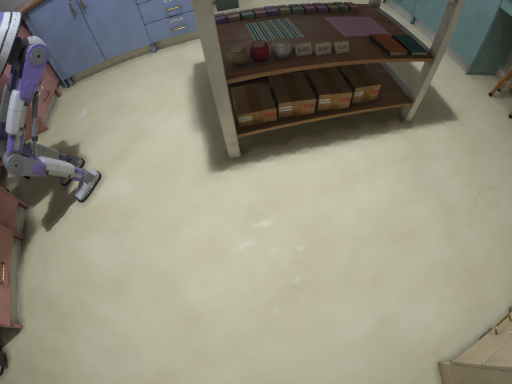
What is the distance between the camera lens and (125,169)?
1146mm

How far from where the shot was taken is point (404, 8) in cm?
173.6

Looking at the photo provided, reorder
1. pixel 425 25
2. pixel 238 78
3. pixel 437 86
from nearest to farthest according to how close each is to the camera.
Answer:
pixel 238 78 → pixel 437 86 → pixel 425 25

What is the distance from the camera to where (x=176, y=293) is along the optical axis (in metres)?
0.870

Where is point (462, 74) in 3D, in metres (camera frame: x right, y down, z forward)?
(1.625, -0.925, 1.407)

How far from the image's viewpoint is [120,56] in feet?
5.205

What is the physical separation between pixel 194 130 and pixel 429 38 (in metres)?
2.201

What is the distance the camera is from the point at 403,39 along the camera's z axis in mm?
842

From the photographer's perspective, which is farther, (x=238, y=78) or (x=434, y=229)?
(x=434, y=229)

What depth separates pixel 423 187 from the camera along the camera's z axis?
1.000m

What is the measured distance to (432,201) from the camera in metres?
0.965

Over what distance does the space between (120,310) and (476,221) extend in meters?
1.615

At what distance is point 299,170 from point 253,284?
1.660 ft

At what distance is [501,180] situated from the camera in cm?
97.9

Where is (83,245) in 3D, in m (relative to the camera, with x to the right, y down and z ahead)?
(-0.788, 0.244, 0.973)

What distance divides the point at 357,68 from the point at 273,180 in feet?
2.188

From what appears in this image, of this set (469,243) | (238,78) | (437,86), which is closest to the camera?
(238,78)

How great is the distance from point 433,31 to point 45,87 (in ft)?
10.353

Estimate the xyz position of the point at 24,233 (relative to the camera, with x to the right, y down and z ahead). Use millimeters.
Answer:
(-1302, 233, 1015)

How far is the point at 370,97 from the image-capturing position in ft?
3.448

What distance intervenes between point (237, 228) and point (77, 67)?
5.786ft

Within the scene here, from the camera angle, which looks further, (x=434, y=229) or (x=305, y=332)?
(x=434, y=229)

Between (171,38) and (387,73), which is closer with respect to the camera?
(387,73)
